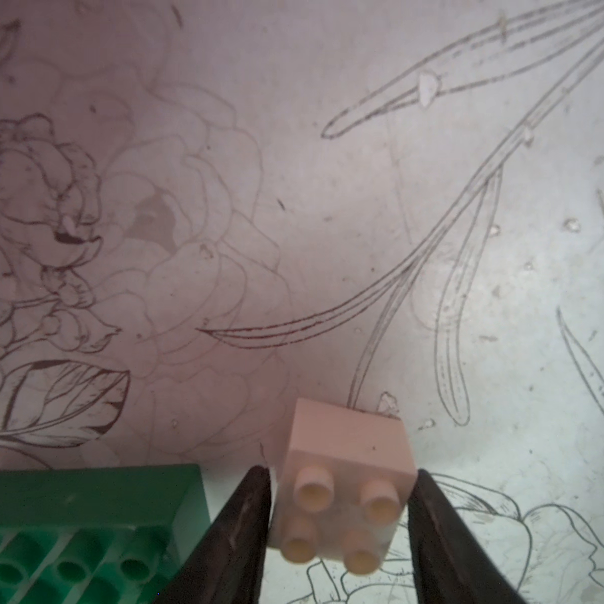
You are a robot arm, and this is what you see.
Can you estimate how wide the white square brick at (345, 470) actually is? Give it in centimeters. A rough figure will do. Around 3 centimeters across.
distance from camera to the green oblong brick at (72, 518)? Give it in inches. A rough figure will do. The camera is 3 inches from the green oblong brick at (72, 518).
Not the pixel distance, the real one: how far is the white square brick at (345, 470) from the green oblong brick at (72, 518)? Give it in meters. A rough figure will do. Around 0.07 meters, point to point.
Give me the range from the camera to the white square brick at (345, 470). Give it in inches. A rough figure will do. Around 3 inches.
